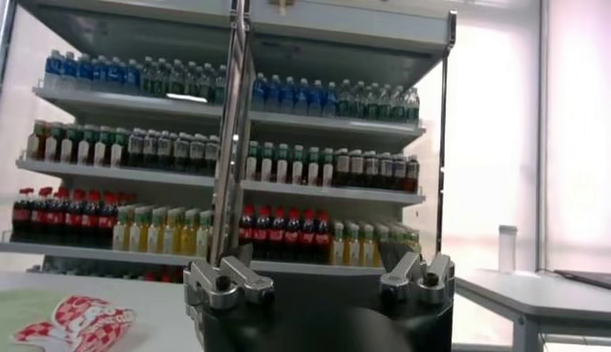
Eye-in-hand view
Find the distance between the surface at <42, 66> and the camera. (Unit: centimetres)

201.7 cm

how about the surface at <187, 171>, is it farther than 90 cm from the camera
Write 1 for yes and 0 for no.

1

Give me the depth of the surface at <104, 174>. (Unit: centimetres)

138.8 cm

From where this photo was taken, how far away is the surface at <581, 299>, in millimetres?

884 mm

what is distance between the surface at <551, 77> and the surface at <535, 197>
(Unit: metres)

0.856 m

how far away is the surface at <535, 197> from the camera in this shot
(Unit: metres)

2.146 m

